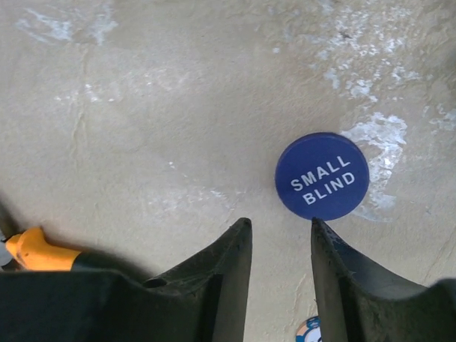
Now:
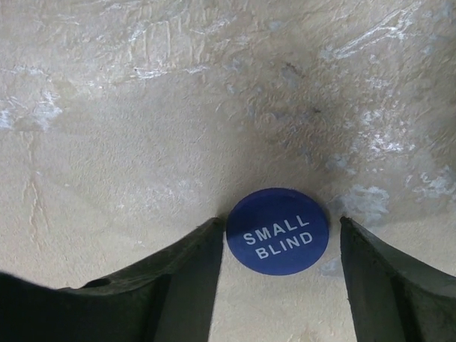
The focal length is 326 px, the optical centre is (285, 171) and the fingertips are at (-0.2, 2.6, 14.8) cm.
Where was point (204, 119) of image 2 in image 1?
[244, 39]
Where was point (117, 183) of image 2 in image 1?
[157, 100]
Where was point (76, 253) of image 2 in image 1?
[110, 172]
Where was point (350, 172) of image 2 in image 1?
[372, 100]
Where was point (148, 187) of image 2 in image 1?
[185, 105]
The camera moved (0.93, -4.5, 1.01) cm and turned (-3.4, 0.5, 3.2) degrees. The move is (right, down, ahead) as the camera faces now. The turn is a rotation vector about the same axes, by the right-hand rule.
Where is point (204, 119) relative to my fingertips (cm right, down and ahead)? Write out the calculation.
Same point in image 1: (244, 39)
Lens distortion: small
Without the rotation = (244, 39) rotated by (3.4, -0.5, -3.2) degrees = (232, 18)
Shift in y = 18 - 119 = -101 px
Pixels from centre = 18 - 171 = -153 px
Depth = (focal length · move down - pixels from centre · move ahead) / shift = (326 · (-4.5) - (-153) · 1.01) / (-101) = (-1467 - (-154.53)) / (-101) = -1312.47 / (-101) = 13.0 cm
Right of the camera = (x - centre x) · depth / focal length = (204 - 285) · 13.0 / 326 = -3.2 cm
Down from the camera = (y - centre y) · depth / focal length = (119 - 171) · 13.0 / 326 = -2.1 cm
Offset = (right, down, depth) - fingertips = (-3.2, -2.1, 13.0) - (-0.2, 2.6, 14.8) = (-3.0, -4.7, -1.8) cm
Between the fingers? no
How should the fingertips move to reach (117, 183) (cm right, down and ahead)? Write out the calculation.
Same point in image 1: (157, 100)
Lens distortion: small
Without the rotation = (157, 100) rotated by (3.4, -0.5, -3.2) degrees = (147, 87)
Shift in y = 87 - 183 = -96 px
Pixels from centre = 87 - 171 = -84 px
Depth = (focal length · move down - pixels from centre · move ahead) / shift = (326 · (-4.5) - (-84) · 1.01) / (-96) = (-1467 - (-84.84)) / (-96) = -1382.16 / (-96) = 14.4 cm
Right of the camera = (x - centre x) · depth / focal length = (117 - 285) · 14.4 / 326 = -7.4 cm
Down from the camera = (y - centre y) · depth / focal length = (183 - 171) · 14.4 / 326 = 0.5 cm
Offset = (right, down, depth) - fingertips = (-7.4, 0.5, 14.4) - (-0.2, 2.6, 14.8) = (-7.2, -2.1, -0.4) cm
Between the fingers? no
